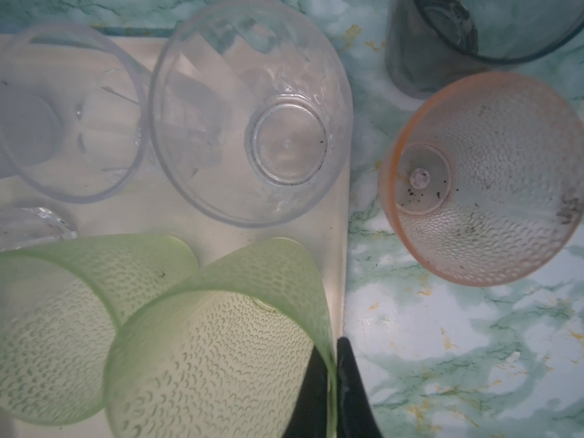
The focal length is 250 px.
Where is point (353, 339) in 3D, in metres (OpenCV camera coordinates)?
(0.048, 0.085, 0.183)

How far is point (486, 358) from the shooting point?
16.8cm

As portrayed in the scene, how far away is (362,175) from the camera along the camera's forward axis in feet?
0.534

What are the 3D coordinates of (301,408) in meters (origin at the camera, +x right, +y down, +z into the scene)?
(0.003, 0.044, 0.063)

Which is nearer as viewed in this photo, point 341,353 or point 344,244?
point 341,353

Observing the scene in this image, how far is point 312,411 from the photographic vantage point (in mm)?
61

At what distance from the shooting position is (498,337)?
164mm

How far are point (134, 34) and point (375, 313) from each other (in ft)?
0.796

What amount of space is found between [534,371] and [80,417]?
275 millimetres

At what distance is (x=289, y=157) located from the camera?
0.166 m

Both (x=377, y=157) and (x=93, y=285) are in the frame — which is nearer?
(x=93, y=285)

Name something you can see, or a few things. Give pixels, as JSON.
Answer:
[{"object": "pale green tumbler", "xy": [204, 360]}]

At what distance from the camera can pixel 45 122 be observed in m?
0.190

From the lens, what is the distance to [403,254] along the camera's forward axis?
6.55 inches

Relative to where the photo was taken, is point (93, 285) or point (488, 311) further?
point (488, 311)

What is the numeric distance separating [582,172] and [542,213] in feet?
0.062

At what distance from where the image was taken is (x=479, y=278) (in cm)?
8.8

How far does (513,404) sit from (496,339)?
0.177 feet
